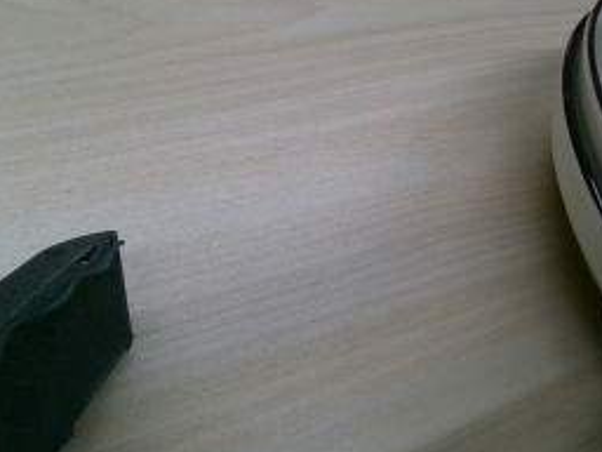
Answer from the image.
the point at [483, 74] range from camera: 17 cm.
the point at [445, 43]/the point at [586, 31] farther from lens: The point at [445, 43].
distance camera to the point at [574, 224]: 11 cm.
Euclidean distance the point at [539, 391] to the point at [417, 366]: 3 cm.
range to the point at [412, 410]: 11 cm.
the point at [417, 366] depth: 11 cm.
